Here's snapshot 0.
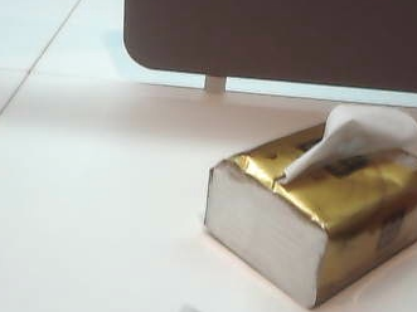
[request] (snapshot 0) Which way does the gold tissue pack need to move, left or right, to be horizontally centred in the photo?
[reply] left
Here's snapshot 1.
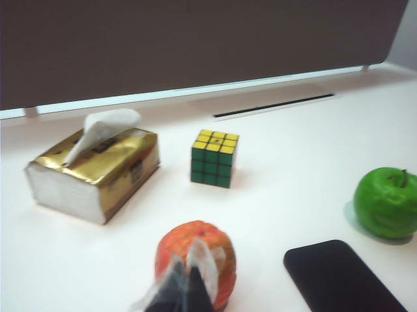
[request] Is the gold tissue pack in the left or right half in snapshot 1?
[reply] left
